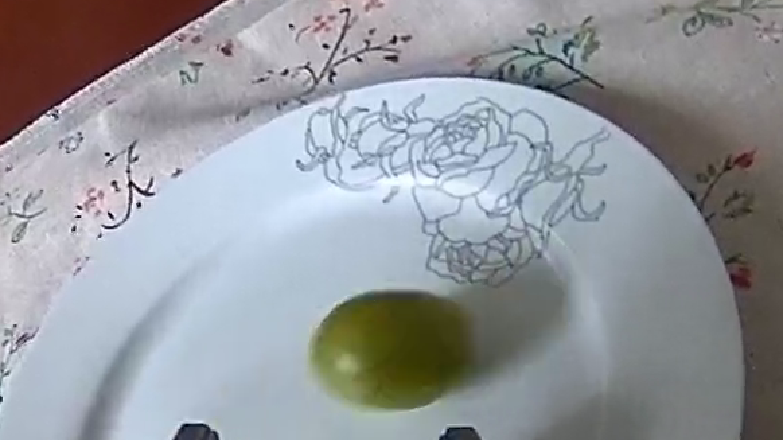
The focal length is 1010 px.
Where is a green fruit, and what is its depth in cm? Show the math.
Position in the image: (393, 350)
Edge pixels: (310, 349), (472, 349)
Apparent size = 472 - 310 = 162 px
Real size ≈ 3.8 cm
Depth = focal length * real size / apparent size = 1010 * 3.8 / 162 = 23.7 cm
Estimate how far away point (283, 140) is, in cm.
29.7
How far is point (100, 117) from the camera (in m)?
0.366
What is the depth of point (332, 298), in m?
0.263
